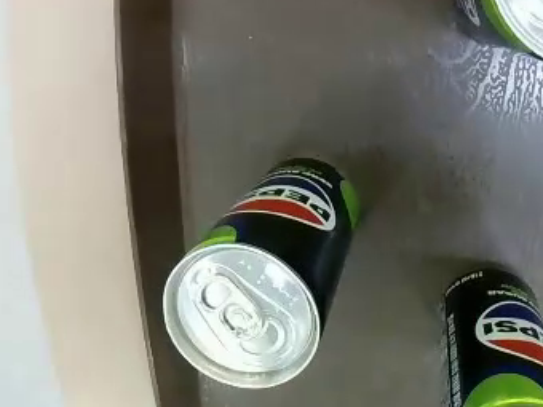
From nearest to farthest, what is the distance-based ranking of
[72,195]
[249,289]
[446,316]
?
1. [249,289]
2. [446,316]
3. [72,195]

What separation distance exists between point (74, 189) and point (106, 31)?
9.1cm

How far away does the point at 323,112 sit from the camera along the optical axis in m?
0.270

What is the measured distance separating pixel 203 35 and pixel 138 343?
0.619 ft

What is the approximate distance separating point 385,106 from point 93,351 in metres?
0.239

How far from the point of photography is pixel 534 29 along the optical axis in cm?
13.2

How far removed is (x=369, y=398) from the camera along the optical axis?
1.039 ft

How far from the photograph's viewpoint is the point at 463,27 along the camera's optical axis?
0.242m

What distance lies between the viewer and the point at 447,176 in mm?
266

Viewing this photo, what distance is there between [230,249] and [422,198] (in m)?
0.133

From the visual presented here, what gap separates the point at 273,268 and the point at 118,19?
0.503 feet

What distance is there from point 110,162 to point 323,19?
0.446ft

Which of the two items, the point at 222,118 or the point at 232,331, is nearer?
the point at 232,331

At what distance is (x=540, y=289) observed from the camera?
27.2 cm

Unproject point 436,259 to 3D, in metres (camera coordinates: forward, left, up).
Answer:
(0.280, -0.083, -0.028)

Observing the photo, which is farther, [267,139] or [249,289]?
[267,139]

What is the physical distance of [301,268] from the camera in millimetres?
175

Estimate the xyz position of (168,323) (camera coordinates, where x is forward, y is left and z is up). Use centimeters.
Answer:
(18.6, 3.5, -3.9)

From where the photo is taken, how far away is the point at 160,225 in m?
0.297

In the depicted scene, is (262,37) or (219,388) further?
(219,388)

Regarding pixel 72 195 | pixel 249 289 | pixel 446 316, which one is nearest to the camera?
pixel 249 289

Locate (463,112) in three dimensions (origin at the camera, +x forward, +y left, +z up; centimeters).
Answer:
(25.4, -8.8, 4.4)

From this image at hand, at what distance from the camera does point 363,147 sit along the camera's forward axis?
0.889 feet
